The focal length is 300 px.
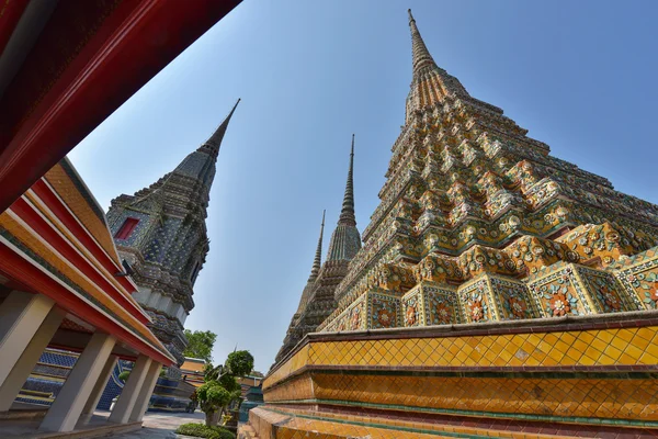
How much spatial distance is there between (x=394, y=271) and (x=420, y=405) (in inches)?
79.8

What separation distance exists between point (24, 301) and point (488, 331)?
5220mm

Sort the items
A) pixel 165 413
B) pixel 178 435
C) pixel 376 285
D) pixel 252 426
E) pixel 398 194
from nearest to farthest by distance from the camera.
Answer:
pixel 376 285, pixel 252 426, pixel 398 194, pixel 178 435, pixel 165 413

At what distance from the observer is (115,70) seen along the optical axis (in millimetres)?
919

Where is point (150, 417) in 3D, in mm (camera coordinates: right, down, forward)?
(-7599, 8441, 12781)

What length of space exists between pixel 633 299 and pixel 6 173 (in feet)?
13.9

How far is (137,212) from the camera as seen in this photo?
17.1 metres

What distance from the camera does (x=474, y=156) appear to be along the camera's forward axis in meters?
5.80

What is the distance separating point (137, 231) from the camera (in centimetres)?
1642

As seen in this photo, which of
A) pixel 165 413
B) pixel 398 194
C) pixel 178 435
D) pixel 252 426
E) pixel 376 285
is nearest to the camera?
pixel 376 285

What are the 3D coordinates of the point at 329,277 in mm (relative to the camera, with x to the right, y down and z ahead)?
(26, 2685, 13977)

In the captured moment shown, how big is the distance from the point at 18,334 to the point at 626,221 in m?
8.30

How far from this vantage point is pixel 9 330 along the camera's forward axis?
11.7 feet

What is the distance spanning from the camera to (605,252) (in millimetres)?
2898

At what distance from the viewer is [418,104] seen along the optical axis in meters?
10.2

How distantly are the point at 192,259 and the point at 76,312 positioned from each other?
15.9 m

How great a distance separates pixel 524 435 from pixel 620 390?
499mm

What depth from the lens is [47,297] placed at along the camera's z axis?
3973mm

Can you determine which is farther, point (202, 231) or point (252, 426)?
point (202, 231)

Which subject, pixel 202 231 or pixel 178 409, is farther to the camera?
pixel 202 231

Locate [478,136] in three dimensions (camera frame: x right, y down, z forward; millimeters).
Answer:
(3320, -1837, 6648)

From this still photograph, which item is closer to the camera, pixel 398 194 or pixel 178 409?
pixel 398 194

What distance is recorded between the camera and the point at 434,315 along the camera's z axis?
3059 millimetres
